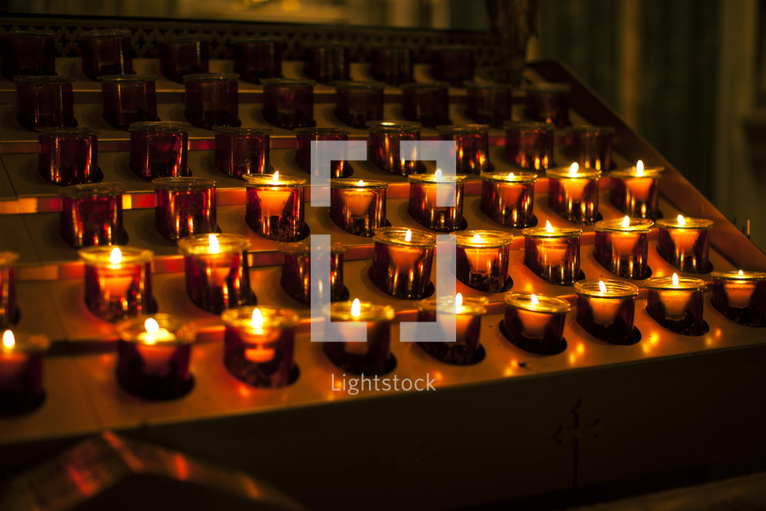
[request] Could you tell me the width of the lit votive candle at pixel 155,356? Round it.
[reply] 0.06 metres
